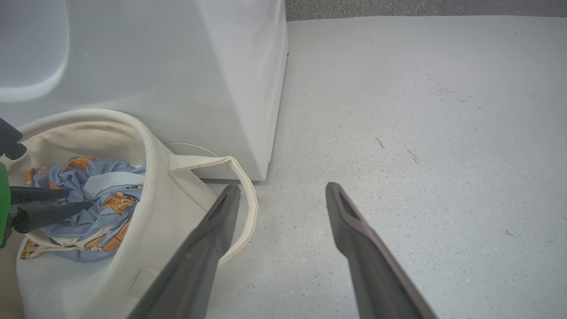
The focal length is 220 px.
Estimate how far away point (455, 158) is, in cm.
42.3
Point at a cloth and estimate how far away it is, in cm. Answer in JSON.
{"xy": [83, 238], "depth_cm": 24.3}
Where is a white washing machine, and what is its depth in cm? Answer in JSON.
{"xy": [174, 61], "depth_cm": 20.1}
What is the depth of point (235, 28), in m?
0.23
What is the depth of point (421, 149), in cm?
44.2
